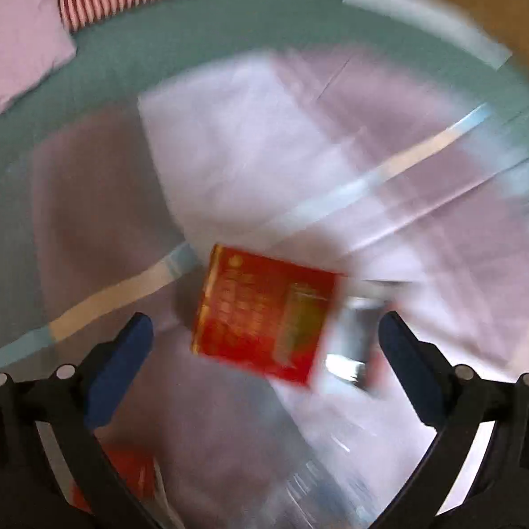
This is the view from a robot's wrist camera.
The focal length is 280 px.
**the red box how wide
A: 59 millimeters
B: 98 millimeters
C: 163 millimeters**
A

**Find the distance between the red box and the camera.
A: 120 millimeters
B: 19 millimeters
C: 65 millimeters
D: 36 millimeters**
A

**Figure out whether the green sheet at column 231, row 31 or the blurred silver wrapper is nearer the camera.
A: the green sheet
B: the blurred silver wrapper**
B

